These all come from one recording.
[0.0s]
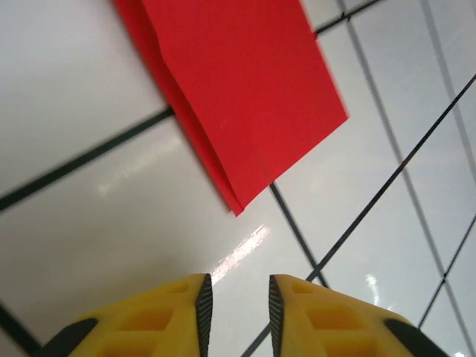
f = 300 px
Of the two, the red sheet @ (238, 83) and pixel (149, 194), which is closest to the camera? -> pixel (149, 194)
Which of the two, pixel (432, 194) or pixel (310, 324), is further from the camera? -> pixel (432, 194)
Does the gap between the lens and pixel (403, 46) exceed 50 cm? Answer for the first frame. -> no
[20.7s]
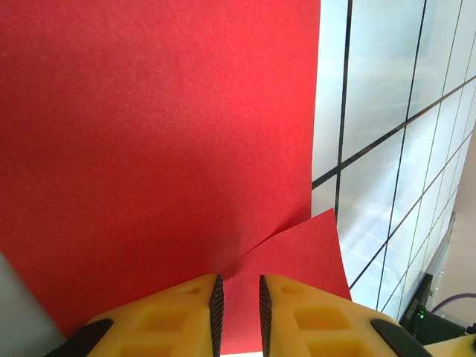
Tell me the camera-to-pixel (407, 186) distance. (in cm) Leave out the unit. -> 25.3
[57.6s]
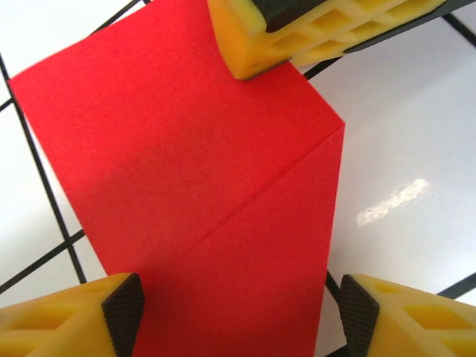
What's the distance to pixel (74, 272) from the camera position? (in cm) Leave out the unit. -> 14.4
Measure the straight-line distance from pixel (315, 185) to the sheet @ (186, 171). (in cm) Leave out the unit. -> 4.6
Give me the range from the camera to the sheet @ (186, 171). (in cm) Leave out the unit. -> 10.3
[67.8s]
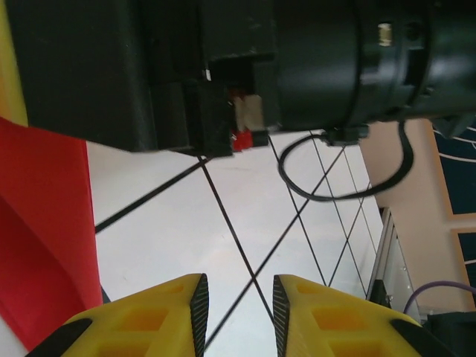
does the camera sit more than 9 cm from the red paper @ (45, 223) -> yes
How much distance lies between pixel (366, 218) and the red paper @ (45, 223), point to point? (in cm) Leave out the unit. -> 47.4
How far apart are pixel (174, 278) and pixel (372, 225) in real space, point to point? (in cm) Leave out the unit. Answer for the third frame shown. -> 7.6
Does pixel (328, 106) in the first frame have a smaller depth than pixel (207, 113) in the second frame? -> no
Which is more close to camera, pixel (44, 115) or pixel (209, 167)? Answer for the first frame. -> pixel (44, 115)
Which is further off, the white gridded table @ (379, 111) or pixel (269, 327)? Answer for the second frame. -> white gridded table @ (379, 111)
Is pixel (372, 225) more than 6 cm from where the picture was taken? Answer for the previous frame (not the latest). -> yes
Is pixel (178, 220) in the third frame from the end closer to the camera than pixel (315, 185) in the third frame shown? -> yes
